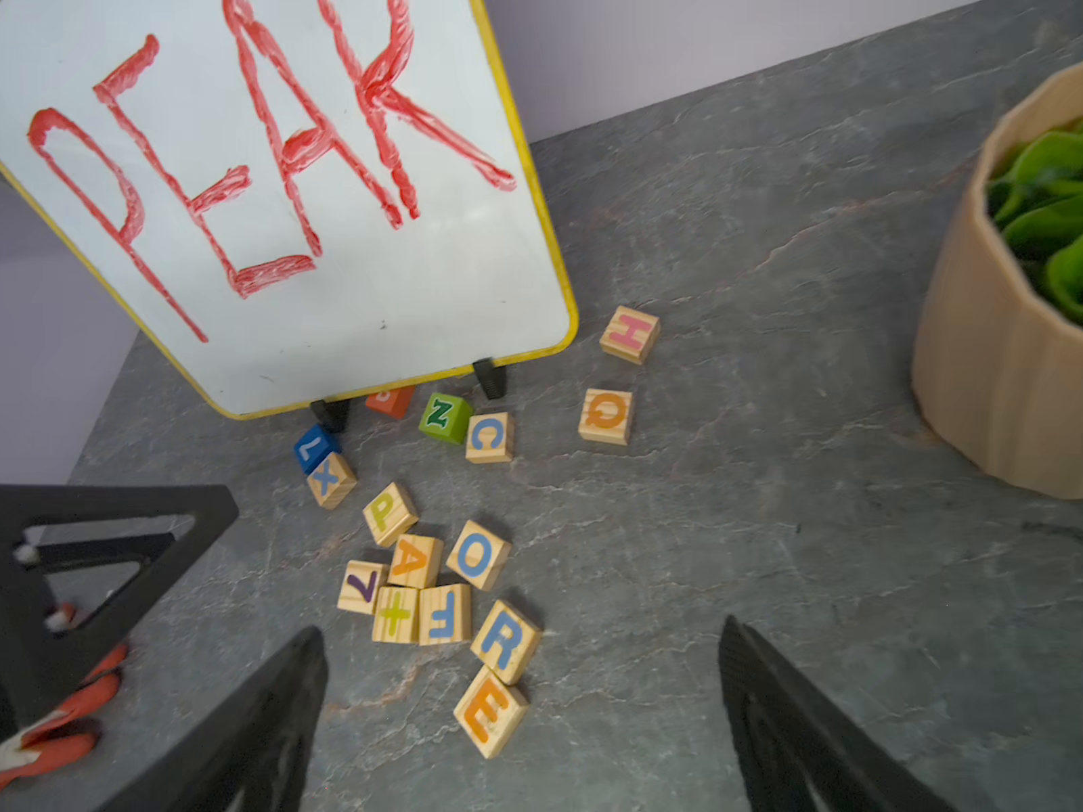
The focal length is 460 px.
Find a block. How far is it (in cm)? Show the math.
Location: (488, 712)
Endpoints: (463, 696), (513, 732)
Apparent size = sqrt((513 - 463)^2 + (732 - 696)^2) = 62 px
Actual size: about 3.2 cm
Depth = focal length * actual size / apparent size = 460 * 3.2 / 62 = 23.7 cm
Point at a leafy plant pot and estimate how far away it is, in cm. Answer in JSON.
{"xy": [1048, 404], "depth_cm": 15.5}
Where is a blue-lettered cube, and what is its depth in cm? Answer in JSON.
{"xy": [317, 444], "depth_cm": 37.6}
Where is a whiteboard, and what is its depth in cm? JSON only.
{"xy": [271, 159], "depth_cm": 26.8}
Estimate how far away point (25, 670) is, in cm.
11.4
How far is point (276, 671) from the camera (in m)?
0.079
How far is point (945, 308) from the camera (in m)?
0.186
